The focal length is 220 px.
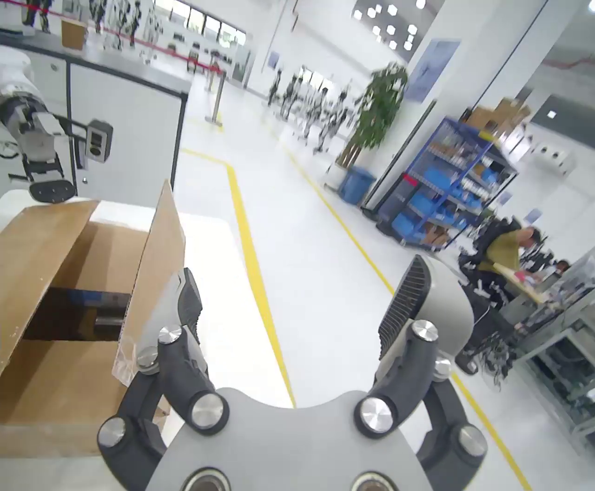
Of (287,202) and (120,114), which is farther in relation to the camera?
(287,202)

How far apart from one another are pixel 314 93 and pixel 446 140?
3.926 metres

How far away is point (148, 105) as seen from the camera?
0.744 m

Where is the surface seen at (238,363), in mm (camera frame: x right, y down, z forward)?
(-114, 231, 452)

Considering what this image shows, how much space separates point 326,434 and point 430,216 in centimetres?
317.9

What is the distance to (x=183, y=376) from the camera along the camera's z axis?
0.239 feet

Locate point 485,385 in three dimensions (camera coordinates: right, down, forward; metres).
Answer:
(1.510, 1.084, 1.718)

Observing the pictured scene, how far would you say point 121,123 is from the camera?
74.6 centimetres

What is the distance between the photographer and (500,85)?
7.324ft

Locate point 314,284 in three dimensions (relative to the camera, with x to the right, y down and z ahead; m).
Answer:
(0.143, 0.282, 1.707)

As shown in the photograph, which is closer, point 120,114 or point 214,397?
point 214,397

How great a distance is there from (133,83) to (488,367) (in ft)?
9.767

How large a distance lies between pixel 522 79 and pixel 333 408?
12.592ft

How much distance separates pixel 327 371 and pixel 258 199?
63.63 inches

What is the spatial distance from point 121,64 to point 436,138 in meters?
2.940

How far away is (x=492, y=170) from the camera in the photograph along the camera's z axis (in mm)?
2699

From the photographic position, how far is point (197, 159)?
2266 millimetres

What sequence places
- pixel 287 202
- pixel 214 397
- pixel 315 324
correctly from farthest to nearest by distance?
pixel 287 202
pixel 315 324
pixel 214 397

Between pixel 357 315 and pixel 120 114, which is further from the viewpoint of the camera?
pixel 357 315

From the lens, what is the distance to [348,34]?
4.672m

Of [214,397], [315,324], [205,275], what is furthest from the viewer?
[315,324]

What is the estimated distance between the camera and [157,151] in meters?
0.857

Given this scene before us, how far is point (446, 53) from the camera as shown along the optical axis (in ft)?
7.139
